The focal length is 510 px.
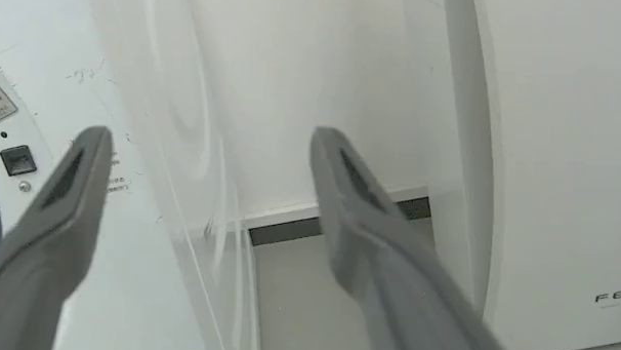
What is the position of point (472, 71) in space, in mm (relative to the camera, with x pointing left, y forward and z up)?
(-162, 547, 107)

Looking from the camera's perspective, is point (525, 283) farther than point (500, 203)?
Yes

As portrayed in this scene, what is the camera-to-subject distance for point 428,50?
0.60 meters

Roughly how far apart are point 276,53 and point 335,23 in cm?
10.9

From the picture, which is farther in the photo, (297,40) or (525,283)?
(297,40)

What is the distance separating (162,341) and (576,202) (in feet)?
1.45

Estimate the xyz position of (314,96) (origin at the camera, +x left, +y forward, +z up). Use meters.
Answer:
(-0.006, 0.889, 0.137)

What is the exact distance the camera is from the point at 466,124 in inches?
22.83

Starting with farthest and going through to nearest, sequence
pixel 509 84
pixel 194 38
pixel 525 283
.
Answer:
pixel 194 38 → pixel 525 283 → pixel 509 84

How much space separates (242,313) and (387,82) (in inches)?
18.15

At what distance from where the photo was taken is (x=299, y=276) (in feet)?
3.03

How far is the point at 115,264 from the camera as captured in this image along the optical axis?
1.221 feet

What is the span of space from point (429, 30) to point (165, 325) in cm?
41.6

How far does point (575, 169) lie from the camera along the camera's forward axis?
56.7cm

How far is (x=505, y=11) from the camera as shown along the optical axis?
1.575 feet

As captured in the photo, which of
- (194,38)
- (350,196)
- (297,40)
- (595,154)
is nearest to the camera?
(350,196)

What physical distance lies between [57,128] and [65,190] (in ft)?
0.87

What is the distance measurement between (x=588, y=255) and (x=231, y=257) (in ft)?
1.33

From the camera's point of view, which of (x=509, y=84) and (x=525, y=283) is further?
(x=525, y=283)

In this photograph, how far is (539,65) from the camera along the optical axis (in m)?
0.51

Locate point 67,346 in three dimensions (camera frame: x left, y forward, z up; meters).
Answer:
(0.202, 0.407, -0.145)

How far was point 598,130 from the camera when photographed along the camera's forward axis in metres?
0.55

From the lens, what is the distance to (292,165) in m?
0.95
